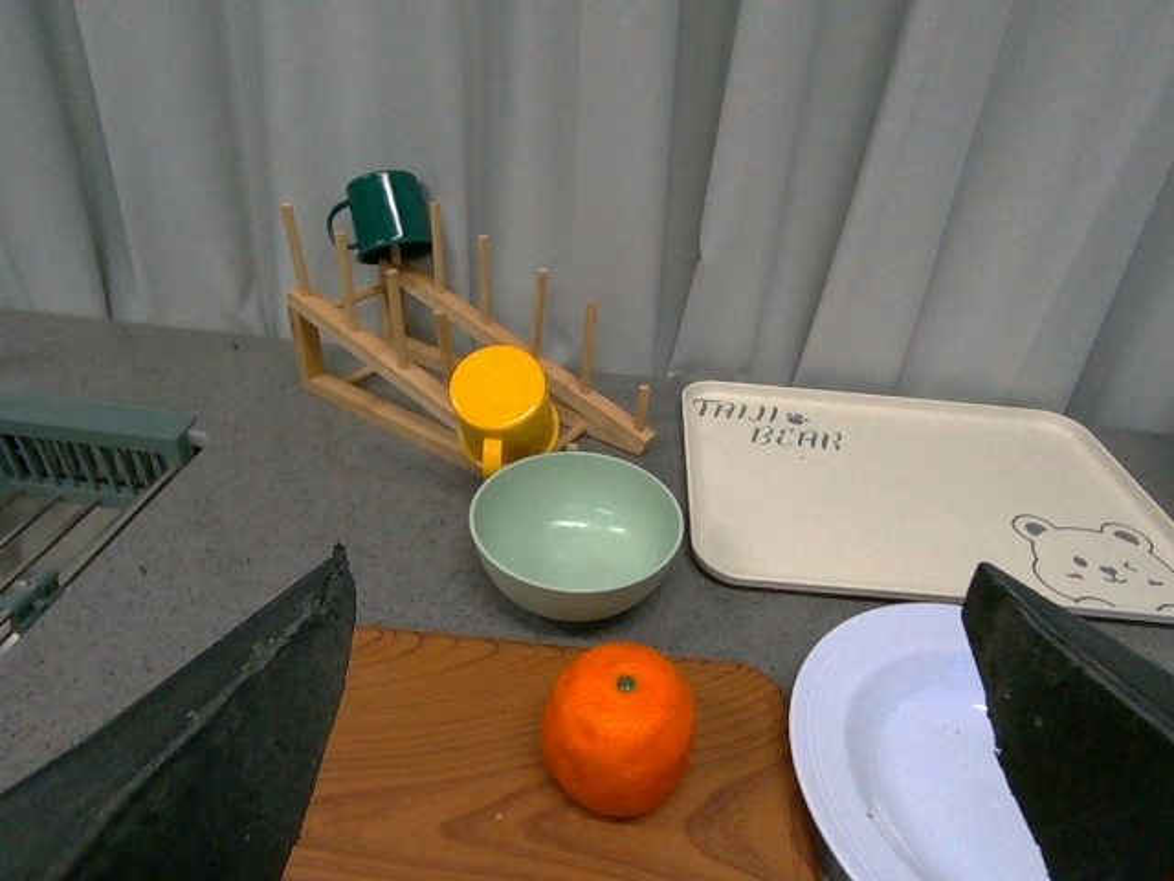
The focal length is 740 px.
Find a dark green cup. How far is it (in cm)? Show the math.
Position in the image: (387, 210)
Opposite edges: (373, 173), (382, 259)
Size in the image = sqrt((382 - 373)^2 + (259 - 173)^2) = 86 px
Actual size ≈ 7.9 cm
Depth = focal length * actual size / size in the image = 740 * 7.9 / 86 = 68.0 cm
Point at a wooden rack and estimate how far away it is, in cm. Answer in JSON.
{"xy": [443, 338], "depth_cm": 55.6}
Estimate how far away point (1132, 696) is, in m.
0.072
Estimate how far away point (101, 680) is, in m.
0.414
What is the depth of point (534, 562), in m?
0.497
